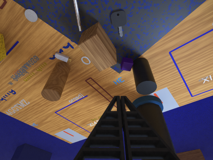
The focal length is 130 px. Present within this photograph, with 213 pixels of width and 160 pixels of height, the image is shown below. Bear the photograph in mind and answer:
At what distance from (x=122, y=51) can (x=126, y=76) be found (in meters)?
0.073

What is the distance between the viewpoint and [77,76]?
0.335 m

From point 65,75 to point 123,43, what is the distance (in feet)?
0.454

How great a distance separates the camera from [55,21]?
0.799 ft

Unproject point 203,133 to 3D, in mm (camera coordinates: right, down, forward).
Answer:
(1382, 757, 1890)

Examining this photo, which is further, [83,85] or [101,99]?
[101,99]

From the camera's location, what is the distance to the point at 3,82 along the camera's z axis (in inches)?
13.99

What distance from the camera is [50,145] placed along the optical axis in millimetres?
2307

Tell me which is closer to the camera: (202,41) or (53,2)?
(53,2)

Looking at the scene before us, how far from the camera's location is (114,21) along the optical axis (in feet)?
0.779

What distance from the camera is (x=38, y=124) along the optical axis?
502 mm

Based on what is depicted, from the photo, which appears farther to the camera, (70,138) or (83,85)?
(70,138)

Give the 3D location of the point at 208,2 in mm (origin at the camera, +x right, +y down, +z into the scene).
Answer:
(167, -127, 218)

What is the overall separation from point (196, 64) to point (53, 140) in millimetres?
2383

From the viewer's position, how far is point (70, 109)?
43.4cm

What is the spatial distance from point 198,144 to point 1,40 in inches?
108.99

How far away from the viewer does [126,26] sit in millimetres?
247
